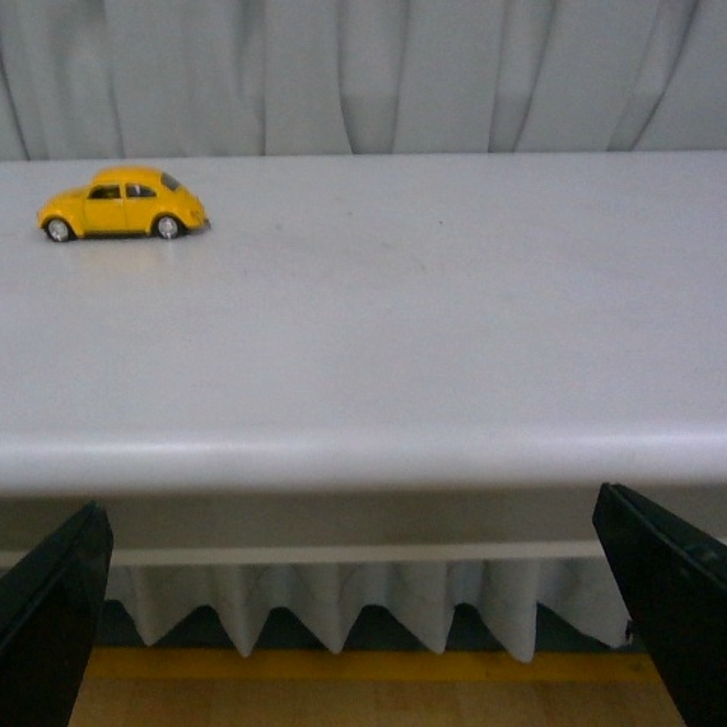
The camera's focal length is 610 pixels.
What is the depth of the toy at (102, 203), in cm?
46.3
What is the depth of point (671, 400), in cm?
27.0
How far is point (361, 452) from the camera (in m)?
0.245
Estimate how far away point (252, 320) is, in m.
0.348
